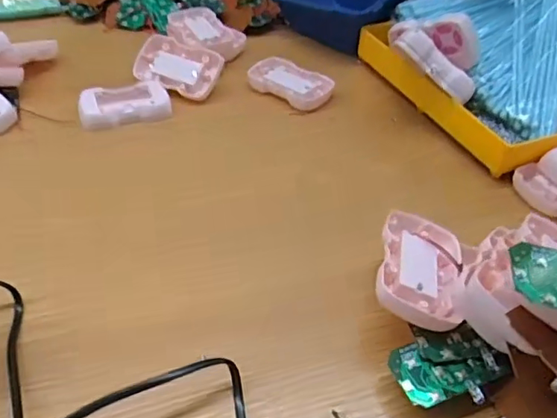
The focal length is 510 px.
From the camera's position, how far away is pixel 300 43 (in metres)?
0.624

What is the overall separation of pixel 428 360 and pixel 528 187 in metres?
0.217

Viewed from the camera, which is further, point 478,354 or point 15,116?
point 15,116

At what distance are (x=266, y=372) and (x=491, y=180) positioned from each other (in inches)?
10.76

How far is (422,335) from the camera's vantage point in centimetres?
31.8

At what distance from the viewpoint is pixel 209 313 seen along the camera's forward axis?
0.360 m

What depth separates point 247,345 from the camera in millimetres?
341

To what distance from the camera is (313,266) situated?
1.238 feet

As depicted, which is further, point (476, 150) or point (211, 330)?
point (476, 150)

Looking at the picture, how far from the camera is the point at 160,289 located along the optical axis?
367mm

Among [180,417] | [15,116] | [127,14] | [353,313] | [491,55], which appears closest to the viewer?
[180,417]

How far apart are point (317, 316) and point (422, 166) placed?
0.196 meters

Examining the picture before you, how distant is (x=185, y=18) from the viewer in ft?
1.956

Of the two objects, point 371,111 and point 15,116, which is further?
point 371,111

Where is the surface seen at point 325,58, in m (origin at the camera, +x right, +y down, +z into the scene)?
(0.055, -0.175, 0.601)

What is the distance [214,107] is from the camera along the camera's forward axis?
0.519 m

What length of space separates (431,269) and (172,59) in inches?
13.67

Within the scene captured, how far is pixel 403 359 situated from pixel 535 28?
1.240 feet

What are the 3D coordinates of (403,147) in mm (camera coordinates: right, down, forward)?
(119, -58, 491)

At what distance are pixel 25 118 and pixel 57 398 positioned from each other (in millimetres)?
292

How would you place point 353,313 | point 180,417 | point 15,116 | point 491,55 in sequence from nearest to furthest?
point 180,417, point 353,313, point 15,116, point 491,55

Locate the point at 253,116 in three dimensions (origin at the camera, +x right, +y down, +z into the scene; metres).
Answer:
(-0.026, -0.093, 0.515)

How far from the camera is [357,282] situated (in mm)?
363
